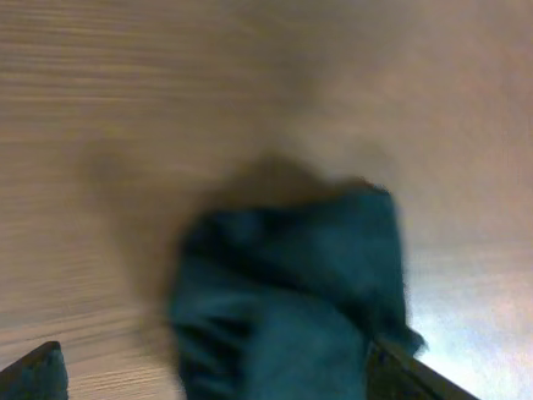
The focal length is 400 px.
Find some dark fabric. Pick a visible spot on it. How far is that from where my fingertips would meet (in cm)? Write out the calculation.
Where the fingertips would meet: at (214, 361), depth: about 9.5 cm
Dark fabric: at (286, 297), depth: about 24.5 cm
Forward = object depth - fingertip depth = 24.5 - 9.5 = 15.0 cm
Right of the fingertips: about 4.3 cm
Down from the fingertips: about 1.4 cm
Straight-line distance = sqrt(forward^2 + right^2 + down^2) = sqrt(15.0^2 + 4.3^2 + 1.4^2) = 15.7 cm
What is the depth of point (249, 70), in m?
0.283
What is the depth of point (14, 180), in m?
0.241
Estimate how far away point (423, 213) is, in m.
0.329
